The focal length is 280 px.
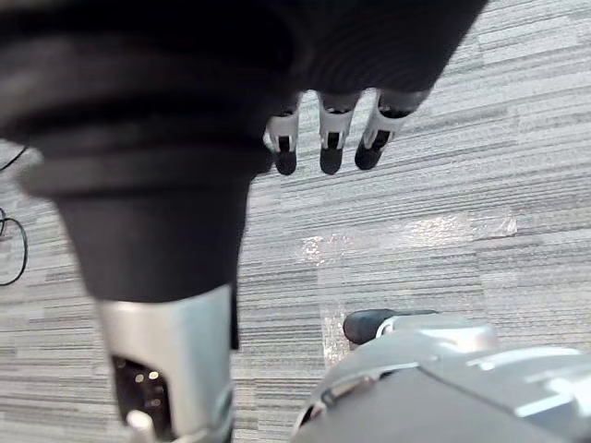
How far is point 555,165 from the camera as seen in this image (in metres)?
0.519

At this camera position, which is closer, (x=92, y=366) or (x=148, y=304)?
(x=148, y=304)

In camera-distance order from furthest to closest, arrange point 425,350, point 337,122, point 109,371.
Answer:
1. point 109,371
2. point 425,350
3. point 337,122

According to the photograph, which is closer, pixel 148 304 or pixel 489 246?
pixel 148 304

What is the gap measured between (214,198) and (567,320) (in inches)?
26.16

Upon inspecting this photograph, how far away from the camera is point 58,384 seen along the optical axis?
762 mm

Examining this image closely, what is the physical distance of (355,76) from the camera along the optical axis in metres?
0.071

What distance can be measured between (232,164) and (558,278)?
65.7 centimetres

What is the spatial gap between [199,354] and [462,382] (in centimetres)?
14.5

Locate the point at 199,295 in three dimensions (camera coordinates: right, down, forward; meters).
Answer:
(-0.025, 0.018, 0.077)

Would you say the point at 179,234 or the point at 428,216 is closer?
the point at 179,234

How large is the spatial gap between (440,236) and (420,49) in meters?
0.556

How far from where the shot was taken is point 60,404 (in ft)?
2.454

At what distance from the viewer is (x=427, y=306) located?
1.757 feet

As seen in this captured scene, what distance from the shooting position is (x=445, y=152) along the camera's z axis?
0.580m

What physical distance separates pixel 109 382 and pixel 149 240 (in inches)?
34.36

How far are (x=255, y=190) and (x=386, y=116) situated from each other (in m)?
0.569

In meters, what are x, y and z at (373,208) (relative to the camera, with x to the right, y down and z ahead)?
(0.184, -0.052, 0.600)

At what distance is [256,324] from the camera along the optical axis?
24.65 inches

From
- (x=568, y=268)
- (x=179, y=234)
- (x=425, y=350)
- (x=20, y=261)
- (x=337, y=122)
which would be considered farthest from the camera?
(x=20, y=261)

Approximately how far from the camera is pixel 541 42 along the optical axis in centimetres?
56.7

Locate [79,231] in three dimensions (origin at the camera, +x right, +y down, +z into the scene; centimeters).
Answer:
(-5.2, 0.0, 6.9)

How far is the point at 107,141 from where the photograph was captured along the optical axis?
59 mm
